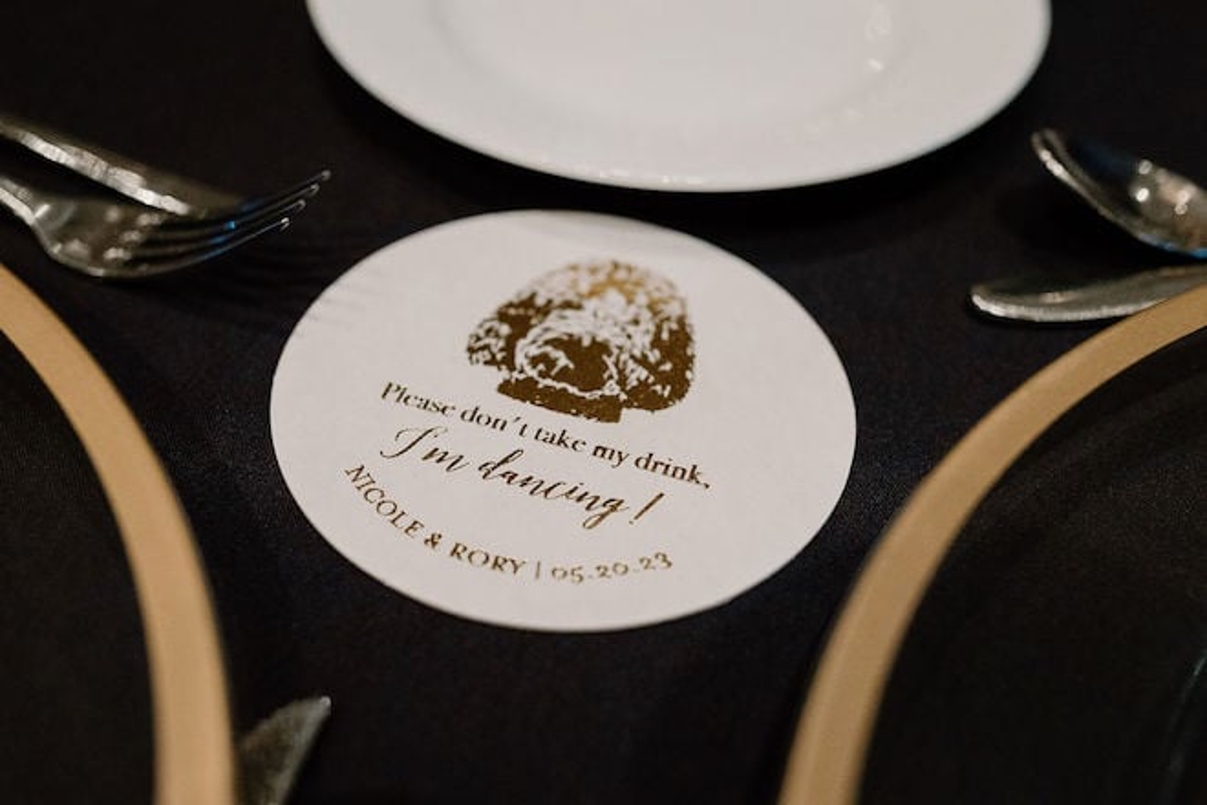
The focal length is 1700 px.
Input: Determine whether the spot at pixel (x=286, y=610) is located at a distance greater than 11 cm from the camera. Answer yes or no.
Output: Yes
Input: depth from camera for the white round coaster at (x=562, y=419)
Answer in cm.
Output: About 29.0 cm.
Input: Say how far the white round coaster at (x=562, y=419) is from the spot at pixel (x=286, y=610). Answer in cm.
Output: That's roughly 5.8 cm.
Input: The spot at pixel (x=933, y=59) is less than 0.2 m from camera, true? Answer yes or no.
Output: No
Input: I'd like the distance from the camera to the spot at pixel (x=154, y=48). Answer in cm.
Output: It's 36.7 cm away.
